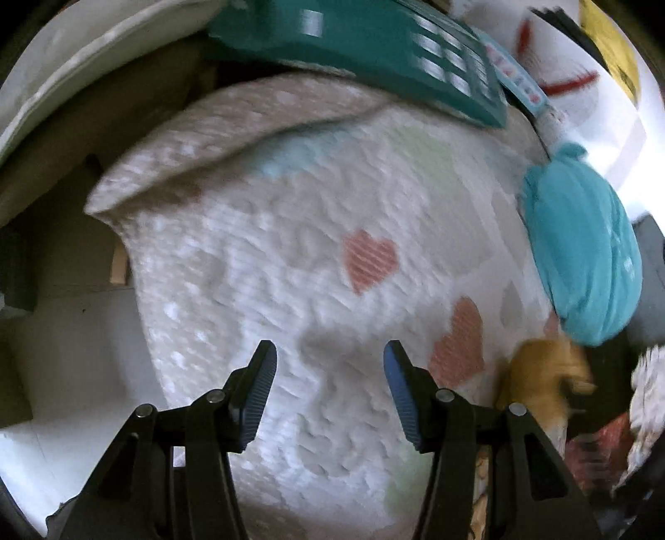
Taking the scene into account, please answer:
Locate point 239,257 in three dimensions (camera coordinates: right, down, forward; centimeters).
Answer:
(-5.4, -1.3, 14.4)

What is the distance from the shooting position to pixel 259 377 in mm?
95

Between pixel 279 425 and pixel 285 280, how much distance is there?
0.311 feet

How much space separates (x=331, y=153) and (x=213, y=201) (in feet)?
0.318

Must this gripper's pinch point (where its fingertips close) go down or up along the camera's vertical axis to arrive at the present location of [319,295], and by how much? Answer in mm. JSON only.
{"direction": "up", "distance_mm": 24}

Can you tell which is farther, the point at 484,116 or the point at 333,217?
the point at 484,116

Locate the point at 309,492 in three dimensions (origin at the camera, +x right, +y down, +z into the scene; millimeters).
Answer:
(-16, 160, 141)

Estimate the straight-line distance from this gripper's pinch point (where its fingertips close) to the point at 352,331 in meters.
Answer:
0.040

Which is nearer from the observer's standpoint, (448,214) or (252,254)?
(252,254)

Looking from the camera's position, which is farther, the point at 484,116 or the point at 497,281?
the point at 497,281

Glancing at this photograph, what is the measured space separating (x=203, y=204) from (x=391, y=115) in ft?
0.640

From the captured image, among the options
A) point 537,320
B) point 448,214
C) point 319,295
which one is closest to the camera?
point 319,295

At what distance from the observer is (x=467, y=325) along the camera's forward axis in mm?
222

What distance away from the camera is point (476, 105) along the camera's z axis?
193 millimetres

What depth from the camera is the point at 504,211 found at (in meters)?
0.295

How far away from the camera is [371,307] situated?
0.176 meters

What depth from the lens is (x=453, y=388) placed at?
0.201 meters

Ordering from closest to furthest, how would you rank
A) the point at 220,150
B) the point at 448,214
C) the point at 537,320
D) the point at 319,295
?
1. the point at 220,150
2. the point at 319,295
3. the point at 448,214
4. the point at 537,320

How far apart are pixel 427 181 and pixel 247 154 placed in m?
0.165

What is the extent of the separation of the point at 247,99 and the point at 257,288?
12.6cm

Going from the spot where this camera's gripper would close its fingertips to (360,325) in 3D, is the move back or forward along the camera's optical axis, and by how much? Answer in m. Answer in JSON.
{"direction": "forward", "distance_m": 0.040}

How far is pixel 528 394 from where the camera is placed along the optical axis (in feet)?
0.579

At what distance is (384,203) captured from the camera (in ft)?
0.640

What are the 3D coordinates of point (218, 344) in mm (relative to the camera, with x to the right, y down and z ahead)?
(-63, 37, 132)

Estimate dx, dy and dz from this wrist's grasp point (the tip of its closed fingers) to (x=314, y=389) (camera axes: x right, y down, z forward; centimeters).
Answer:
(-1.0, 3.6, 2.2)

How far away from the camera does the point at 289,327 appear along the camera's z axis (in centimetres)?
15.1

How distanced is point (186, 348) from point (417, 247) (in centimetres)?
18.5
